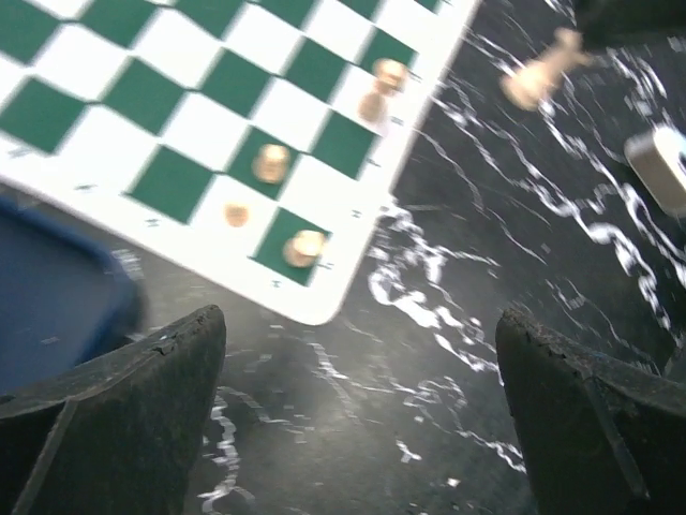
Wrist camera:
Moving straight along its axis, the tool tip reaches the level of the small cream pawn at x=303, y=247 after 7.9 cm.
For the fingers to line up with the small cream pawn at x=303, y=247, the hand should shift 3.0 cm to the left.
Aligning the TCP with the blue tray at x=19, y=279 requires a shift to the left.
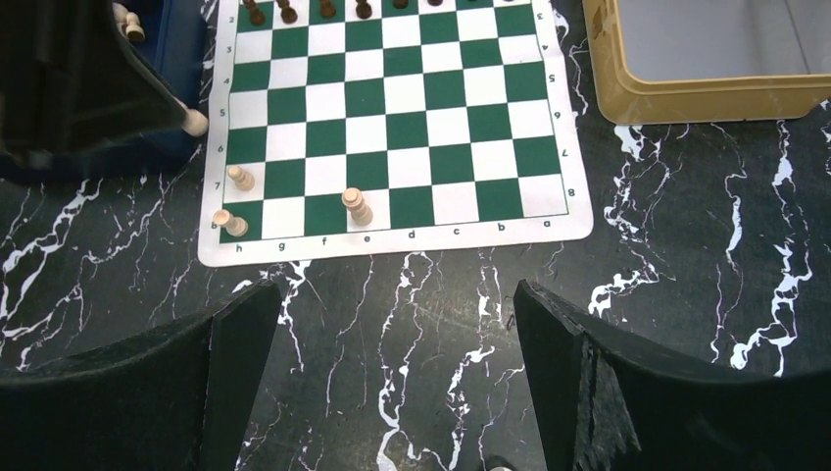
Moving straight along its axis, the tool tip reaches the level of the small cream pawn at x=353, y=196 after 14.6 cm.
For the fingers to line up with the small cream pawn at x=353, y=196, the hand should shift 3.7 cm to the left.
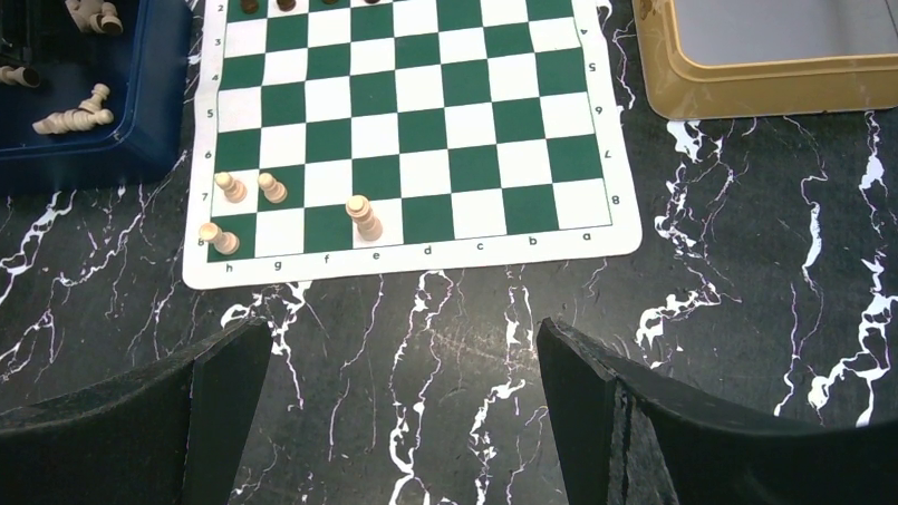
Moving straight along its axis, the tool tip reaches the level of the small cream pawn at x=225, y=242 after 16.1 cm.
For the fingers to line up with the small cream pawn at x=225, y=242, the hand should shift 13.5 cm to the left.
